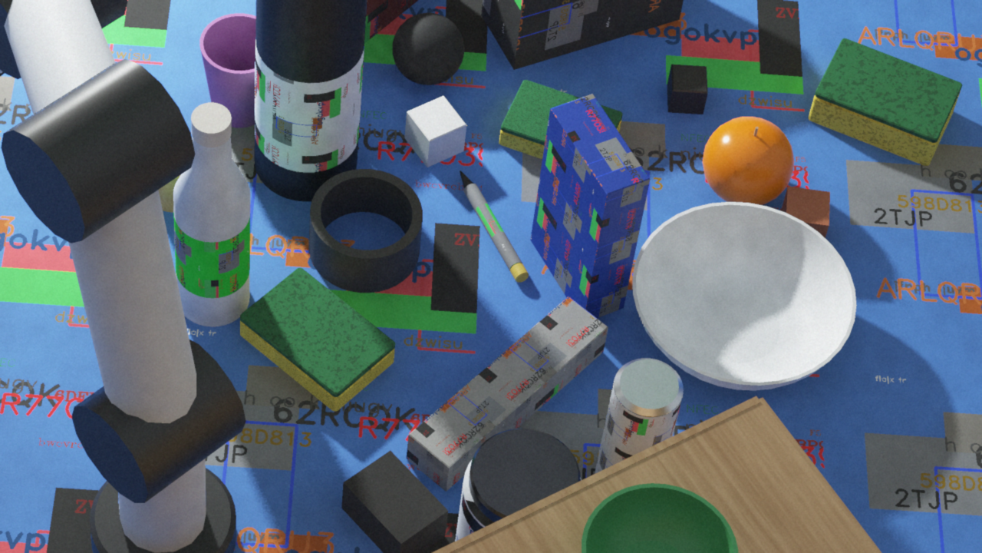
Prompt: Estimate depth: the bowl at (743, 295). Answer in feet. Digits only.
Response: 7.2

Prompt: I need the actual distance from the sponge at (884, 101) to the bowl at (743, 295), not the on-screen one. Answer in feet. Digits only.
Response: 0.8

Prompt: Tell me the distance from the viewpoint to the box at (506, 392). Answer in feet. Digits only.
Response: 6.8

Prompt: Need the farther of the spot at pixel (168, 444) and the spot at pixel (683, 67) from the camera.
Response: spot at pixel (683, 67)

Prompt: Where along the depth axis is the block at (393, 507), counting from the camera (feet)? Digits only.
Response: 6.6

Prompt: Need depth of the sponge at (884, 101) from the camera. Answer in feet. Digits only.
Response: 7.5

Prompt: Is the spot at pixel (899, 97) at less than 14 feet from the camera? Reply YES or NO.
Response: YES

